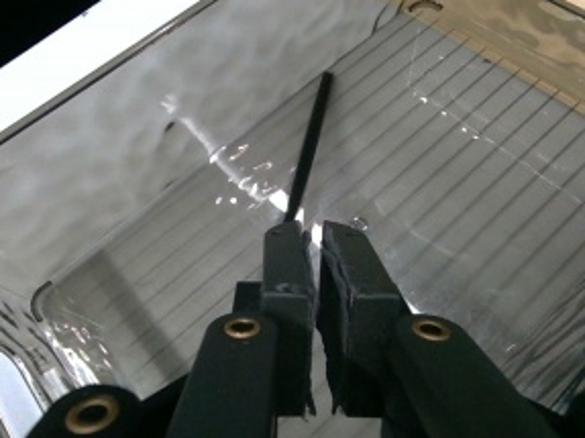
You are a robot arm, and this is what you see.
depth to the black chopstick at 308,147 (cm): 21.1
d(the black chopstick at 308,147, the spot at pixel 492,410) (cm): 16.7
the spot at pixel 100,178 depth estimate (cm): 17.3
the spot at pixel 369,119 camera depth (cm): 21.6
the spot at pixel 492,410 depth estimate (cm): 5.4
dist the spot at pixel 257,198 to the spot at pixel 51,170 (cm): 8.5
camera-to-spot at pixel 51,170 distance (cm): 15.4
